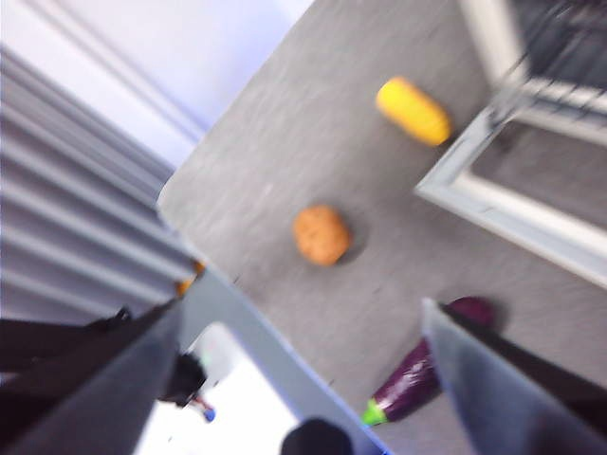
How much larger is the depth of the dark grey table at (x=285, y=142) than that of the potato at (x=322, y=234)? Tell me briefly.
Approximately 19.2 centimeters.
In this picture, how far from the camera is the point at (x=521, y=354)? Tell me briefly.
9.7 centimeters or so.
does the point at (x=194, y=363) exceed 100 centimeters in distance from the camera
No.
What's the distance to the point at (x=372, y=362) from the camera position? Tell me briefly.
About 45.9 centimeters from the camera.
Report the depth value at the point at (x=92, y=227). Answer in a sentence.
The depth is 137.2 centimeters.
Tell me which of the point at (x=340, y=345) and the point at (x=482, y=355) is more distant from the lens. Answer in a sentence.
The point at (x=340, y=345) is deeper.
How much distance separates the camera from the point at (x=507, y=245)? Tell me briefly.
Roughly 44.4 centimeters from the viewpoint.
